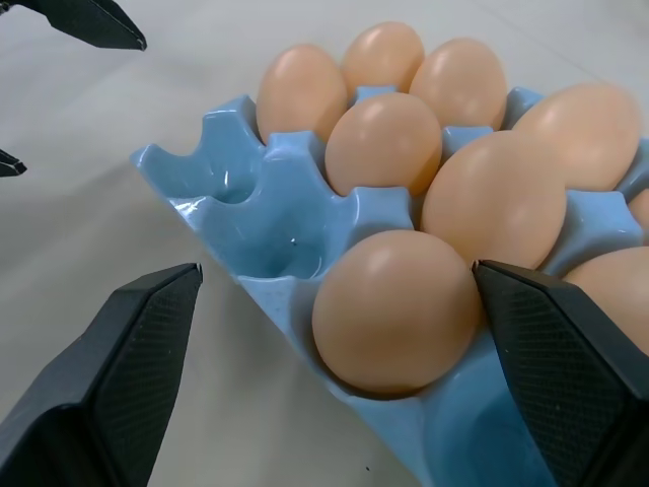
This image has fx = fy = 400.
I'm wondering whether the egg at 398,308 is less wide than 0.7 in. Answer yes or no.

no

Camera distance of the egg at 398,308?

I'd estimate 8.5 cm.

